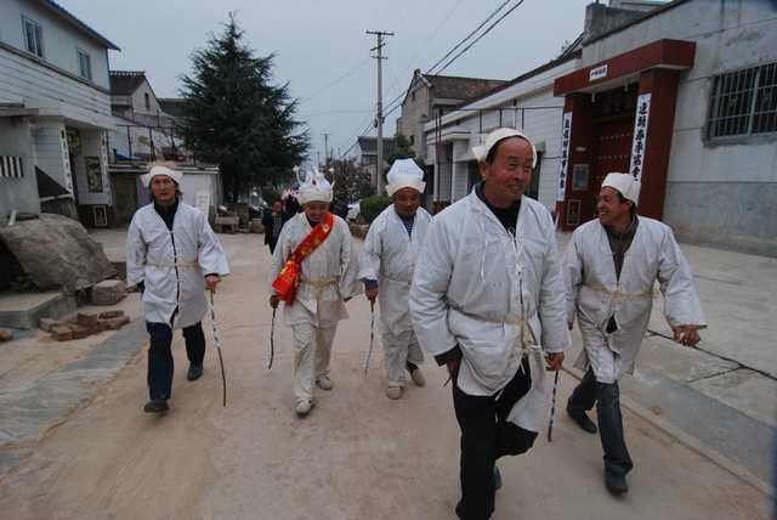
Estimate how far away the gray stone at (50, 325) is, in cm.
516.4
